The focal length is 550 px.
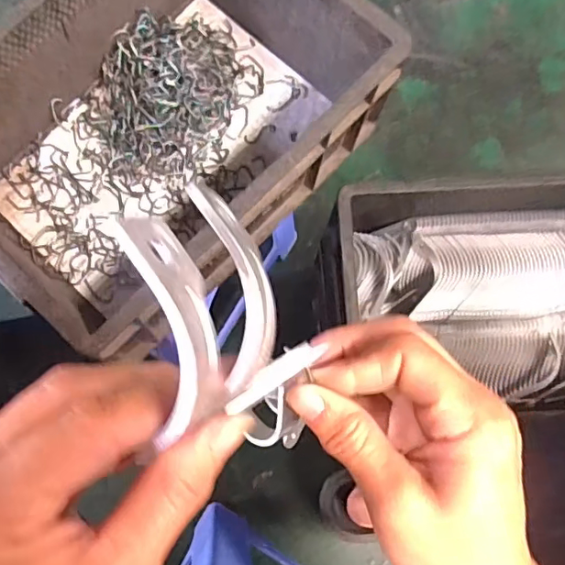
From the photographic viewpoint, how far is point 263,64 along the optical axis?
0.56 meters

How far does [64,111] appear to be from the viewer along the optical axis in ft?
1.74

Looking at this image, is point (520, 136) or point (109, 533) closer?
point (109, 533)

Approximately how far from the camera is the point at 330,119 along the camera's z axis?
1.397 feet

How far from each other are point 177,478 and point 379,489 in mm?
82

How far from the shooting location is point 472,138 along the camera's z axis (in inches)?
33.65

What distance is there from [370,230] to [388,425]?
43.4cm

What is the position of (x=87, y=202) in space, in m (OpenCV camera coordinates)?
(-0.187, -0.074, 0.517)

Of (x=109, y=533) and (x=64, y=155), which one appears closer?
(x=109, y=533)

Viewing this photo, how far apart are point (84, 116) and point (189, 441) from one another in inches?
18.29

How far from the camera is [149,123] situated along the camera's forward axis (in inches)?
20.49

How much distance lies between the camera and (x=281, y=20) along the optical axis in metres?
0.52

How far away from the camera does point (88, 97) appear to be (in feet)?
1.77

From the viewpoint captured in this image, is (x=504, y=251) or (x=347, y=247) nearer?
(x=347, y=247)

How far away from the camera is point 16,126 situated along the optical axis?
0.50m

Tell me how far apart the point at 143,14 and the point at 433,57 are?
508 millimetres

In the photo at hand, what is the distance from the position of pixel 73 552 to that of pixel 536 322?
0.59 meters

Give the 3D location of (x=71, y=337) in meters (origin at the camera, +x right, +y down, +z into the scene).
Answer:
(-0.146, 0.039, 0.362)

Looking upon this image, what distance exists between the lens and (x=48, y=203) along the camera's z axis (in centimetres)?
51.0

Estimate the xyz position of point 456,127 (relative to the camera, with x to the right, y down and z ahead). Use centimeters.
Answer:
(24.2, -21.4, 85.4)

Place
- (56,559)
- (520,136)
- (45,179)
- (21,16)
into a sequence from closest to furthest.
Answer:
(56,559), (21,16), (45,179), (520,136)

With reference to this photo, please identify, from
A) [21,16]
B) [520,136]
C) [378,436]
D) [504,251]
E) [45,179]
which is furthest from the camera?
[520,136]

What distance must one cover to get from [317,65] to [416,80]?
0.36 metres
